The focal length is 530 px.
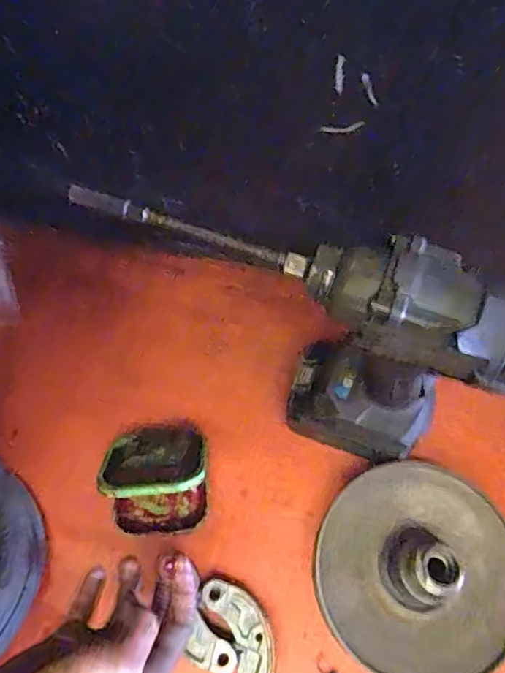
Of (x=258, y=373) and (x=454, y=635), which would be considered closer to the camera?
(x=454, y=635)

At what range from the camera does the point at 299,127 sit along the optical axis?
387mm

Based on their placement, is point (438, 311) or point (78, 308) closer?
point (438, 311)

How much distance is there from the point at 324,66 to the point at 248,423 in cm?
30.7

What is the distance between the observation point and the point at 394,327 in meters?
0.27

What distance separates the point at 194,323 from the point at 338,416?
195mm

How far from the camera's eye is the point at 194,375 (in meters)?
0.53

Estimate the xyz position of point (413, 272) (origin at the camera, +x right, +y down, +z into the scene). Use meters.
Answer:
(0.083, -0.033, 0.270)

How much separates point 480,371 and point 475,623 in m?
0.24

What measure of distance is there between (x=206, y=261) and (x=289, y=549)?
29.0cm

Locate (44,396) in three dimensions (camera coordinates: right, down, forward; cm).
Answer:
(-19.7, 5.7, 51.9)

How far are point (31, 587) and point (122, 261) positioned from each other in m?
0.30

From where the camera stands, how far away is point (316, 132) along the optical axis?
388mm

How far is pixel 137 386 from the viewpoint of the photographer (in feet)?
1.73

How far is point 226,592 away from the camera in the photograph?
41.6 centimetres

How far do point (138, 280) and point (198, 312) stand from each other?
0.07 meters

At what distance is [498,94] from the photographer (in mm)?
321

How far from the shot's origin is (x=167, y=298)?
0.55 meters

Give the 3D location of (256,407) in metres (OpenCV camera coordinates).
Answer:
(0.004, 0.067, 0.504)

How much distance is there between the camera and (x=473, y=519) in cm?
42.2

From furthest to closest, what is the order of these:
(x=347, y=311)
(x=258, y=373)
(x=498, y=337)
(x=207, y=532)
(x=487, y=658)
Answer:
(x=258, y=373)
(x=207, y=532)
(x=487, y=658)
(x=347, y=311)
(x=498, y=337)

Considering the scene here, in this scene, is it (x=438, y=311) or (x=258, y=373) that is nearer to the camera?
(x=438, y=311)

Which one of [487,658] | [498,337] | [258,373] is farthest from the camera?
[258,373]
